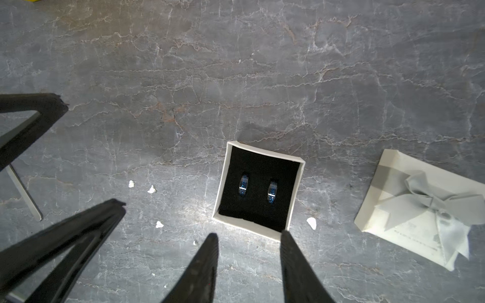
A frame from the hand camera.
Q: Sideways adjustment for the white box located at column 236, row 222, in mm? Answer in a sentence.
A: The lateral move that lines the hand up with the white box located at column 236, row 222 is 10 mm to the left.
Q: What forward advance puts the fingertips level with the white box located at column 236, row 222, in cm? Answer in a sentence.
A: For the fingertips to be even with the white box located at column 236, row 222, the arm must advance 7.0 cm.
